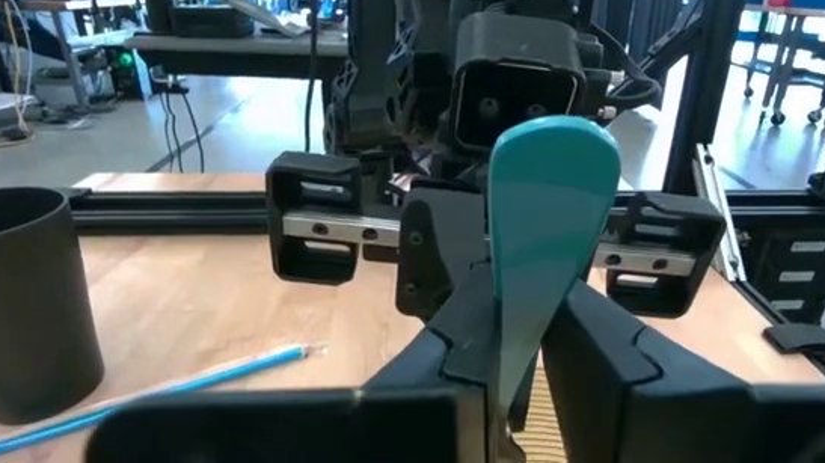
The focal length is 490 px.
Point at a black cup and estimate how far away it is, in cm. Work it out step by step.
Position in the image: (41, 350)
Edge pixels: (43, 189), (43, 418)
Size in pixels = 418 − 189 = 229 px
Actual size ≈ 14.3 cm
Distance = focal length × actual size ÷ size in pixels = 490 × 14.3 ÷ 229 = 30.6 cm
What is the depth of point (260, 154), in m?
2.885
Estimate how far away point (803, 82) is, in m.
3.682
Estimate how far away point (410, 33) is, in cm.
31.2
